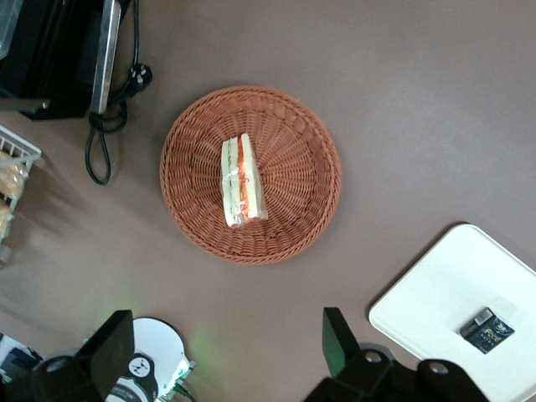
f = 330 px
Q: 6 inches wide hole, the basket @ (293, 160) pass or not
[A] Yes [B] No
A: B
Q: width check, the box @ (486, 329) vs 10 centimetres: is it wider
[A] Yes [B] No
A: B
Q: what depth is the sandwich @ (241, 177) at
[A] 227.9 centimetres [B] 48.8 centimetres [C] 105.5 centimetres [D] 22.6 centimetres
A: B
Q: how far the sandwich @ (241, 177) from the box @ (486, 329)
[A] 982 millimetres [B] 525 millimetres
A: B
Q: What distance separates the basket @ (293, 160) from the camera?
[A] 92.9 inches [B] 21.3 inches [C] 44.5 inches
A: B
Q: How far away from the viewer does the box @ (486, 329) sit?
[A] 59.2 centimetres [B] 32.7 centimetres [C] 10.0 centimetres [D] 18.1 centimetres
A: A
